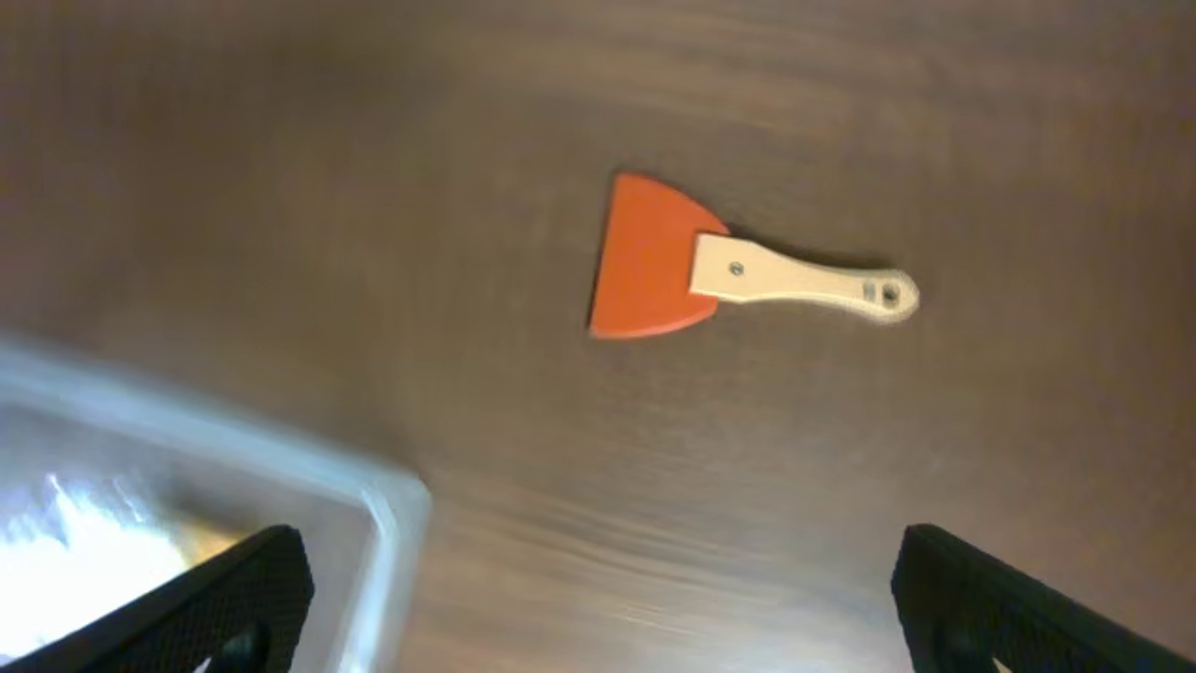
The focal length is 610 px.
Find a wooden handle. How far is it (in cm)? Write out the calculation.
Position in the image: (744, 273)
Opposite edges: (695, 262), (915, 306)
Size in pixels = √((915 − 695)² + (306 − 262)²) = 224 px
Actual size ≈ 13.1 cm
Distance = focal length × actual size ÷ size in pixels = 610 × 13.1 ÷ 224 = 35.7 cm
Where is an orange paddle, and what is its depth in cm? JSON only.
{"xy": [675, 268], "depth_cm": 35.4}
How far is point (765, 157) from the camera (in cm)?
36.9
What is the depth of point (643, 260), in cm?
35.7
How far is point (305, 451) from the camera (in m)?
0.36
